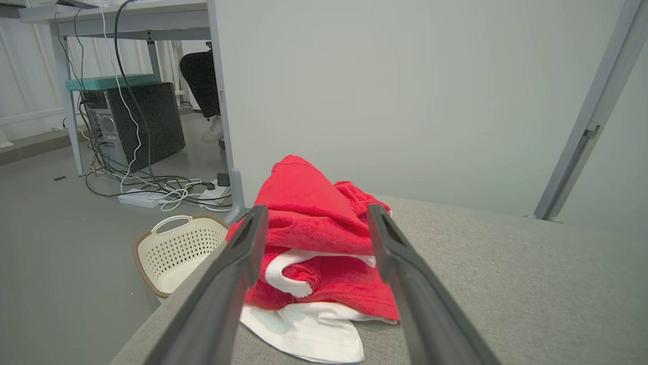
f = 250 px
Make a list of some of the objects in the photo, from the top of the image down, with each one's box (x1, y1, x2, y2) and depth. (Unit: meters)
teal box: [65, 74, 160, 91], 1.147 m
black computer tower: [82, 83, 185, 171], 1.309 m
red and white garment: [241, 156, 398, 363], 0.255 m
white power strip: [198, 180, 231, 208], 1.247 m
white power strip: [118, 189, 165, 208], 1.159 m
white plastic basket: [133, 215, 229, 298], 0.755 m

